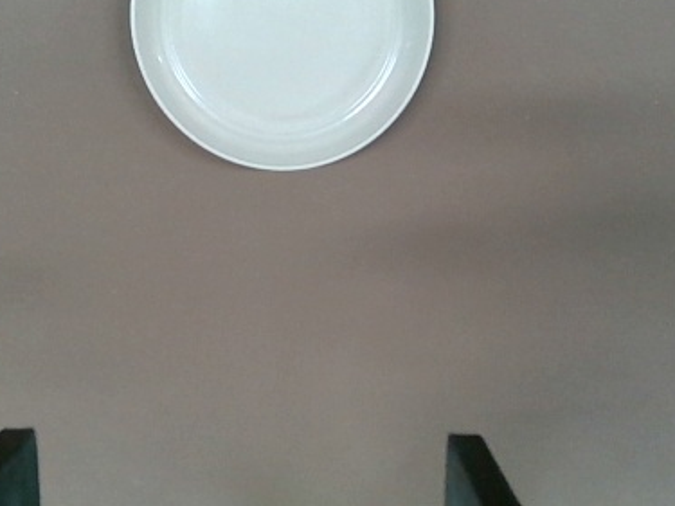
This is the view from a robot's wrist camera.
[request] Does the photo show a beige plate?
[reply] yes
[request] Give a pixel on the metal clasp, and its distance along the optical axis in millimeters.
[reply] I don't see the metal clasp anywhere in the frame.
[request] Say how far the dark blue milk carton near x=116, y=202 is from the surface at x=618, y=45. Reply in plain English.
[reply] I can't see the dark blue milk carton here.
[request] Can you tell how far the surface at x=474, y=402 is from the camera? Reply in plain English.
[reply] The z-distance from the camera to the surface at x=474, y=402 is 596 mm.
